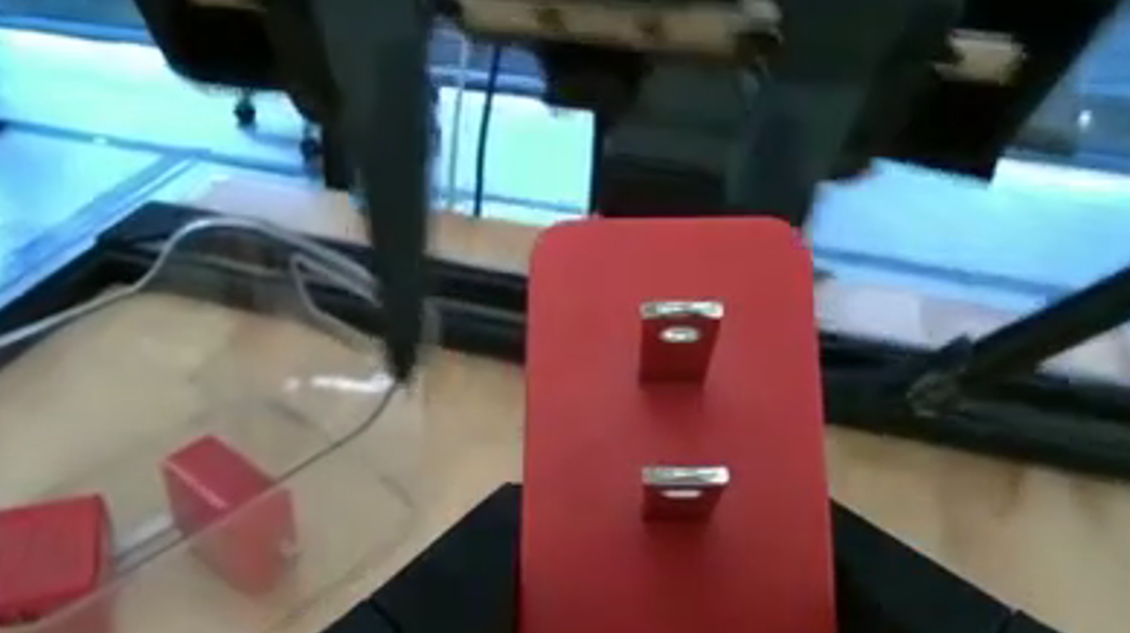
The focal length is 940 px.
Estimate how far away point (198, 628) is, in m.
0.40
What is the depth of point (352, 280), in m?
0.59
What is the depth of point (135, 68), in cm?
350.2
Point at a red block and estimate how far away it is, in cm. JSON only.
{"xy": [230, 509], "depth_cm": 38.1}
